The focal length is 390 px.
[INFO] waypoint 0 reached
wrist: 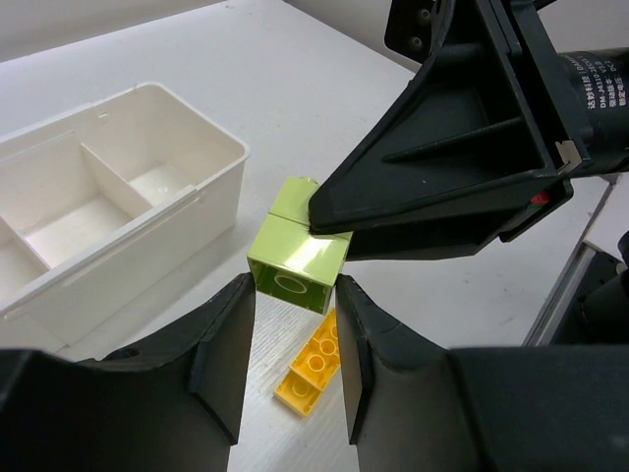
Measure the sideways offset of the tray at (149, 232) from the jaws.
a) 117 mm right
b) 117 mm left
b
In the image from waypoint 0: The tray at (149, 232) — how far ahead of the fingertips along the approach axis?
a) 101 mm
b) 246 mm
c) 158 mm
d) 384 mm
a
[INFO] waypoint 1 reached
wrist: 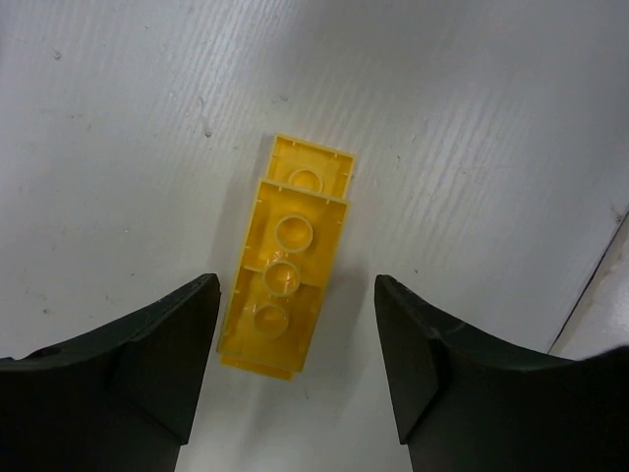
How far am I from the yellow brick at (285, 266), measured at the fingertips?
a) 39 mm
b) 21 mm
b
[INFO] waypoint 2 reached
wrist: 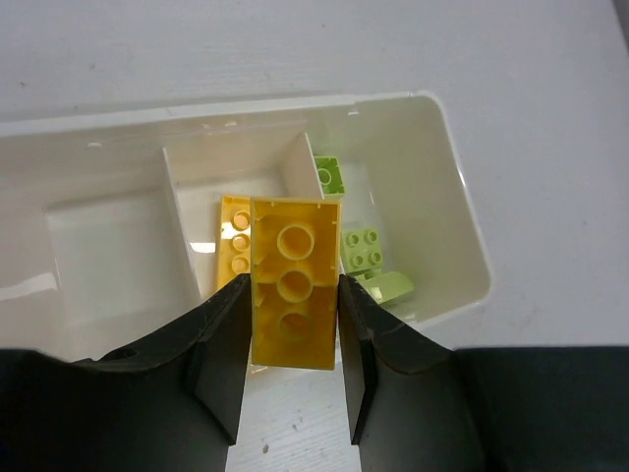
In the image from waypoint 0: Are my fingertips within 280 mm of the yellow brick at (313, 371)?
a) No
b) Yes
b
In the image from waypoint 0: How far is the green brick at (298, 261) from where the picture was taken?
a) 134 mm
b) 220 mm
a
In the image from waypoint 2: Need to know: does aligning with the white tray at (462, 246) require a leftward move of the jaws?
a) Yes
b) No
b
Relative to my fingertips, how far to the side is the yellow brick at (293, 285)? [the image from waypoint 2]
2 mm left
